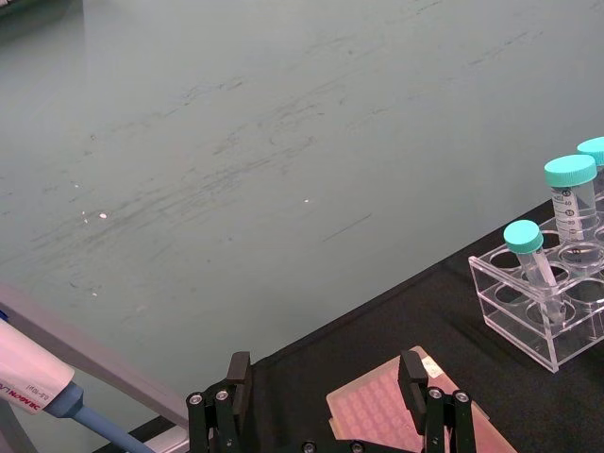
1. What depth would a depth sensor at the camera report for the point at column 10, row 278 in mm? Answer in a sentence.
It's about 574 millimetres away.
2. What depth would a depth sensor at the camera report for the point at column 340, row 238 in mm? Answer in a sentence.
It's about 718 millimetres away.
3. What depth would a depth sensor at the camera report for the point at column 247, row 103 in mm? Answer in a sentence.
It's about 621 millimetres away.
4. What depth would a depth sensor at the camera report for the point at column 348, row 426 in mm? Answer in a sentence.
It's about 362 millimetres away.
